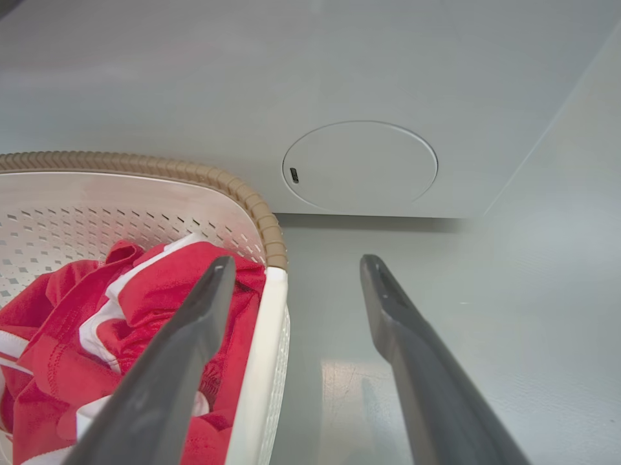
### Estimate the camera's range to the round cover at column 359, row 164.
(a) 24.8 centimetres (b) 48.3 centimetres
a

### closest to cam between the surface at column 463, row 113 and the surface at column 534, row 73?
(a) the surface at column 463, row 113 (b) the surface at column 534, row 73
b

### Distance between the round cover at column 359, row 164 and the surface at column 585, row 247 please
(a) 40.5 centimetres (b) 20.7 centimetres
b

